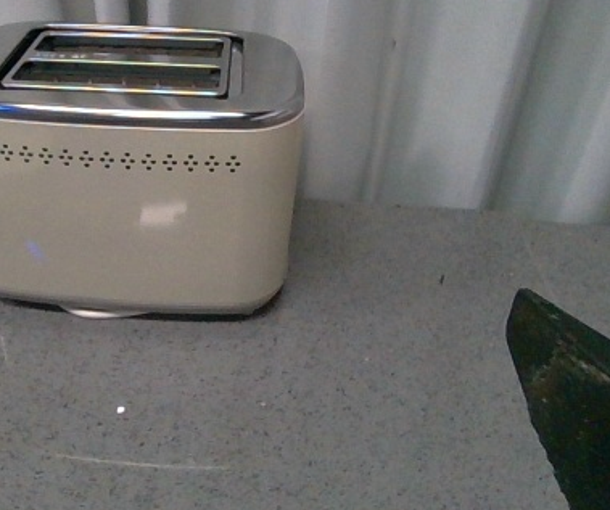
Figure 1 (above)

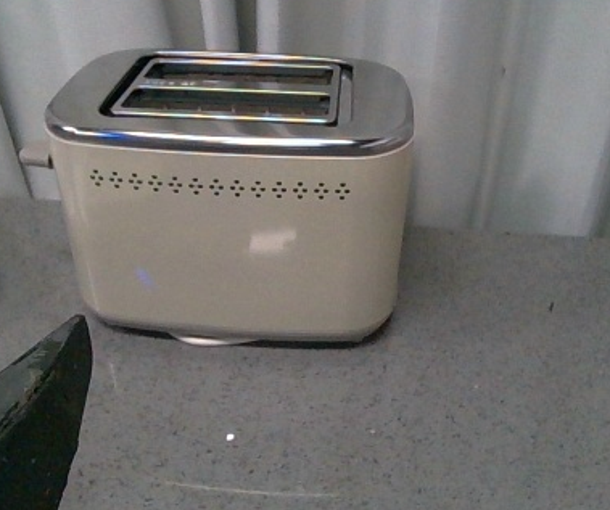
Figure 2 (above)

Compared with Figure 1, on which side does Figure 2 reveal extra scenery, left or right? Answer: Left.
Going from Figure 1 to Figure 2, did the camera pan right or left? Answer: Left.
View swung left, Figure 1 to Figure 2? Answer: Yes.
